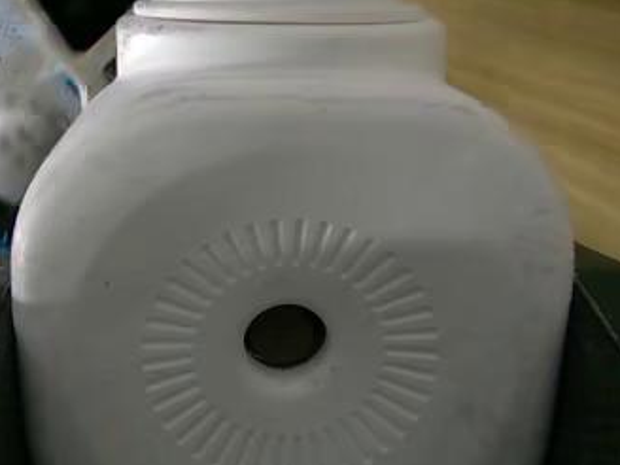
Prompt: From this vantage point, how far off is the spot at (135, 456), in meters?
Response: 0.076 metres from the camera.

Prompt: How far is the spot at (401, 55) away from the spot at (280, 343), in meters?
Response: Around 0.031 metres.

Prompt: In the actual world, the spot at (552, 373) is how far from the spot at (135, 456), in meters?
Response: Estimated: 0.043 metres.

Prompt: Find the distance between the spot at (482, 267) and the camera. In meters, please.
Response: Roughly 0.074 metres.

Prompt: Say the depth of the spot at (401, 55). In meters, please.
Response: Close to 0.073 metres.

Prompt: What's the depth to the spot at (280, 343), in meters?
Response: About 0.077 metres from the camera.

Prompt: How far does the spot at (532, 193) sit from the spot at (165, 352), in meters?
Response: Best guess: 0.038 metres.

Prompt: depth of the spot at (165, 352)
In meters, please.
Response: Depth: 0.072 metres.

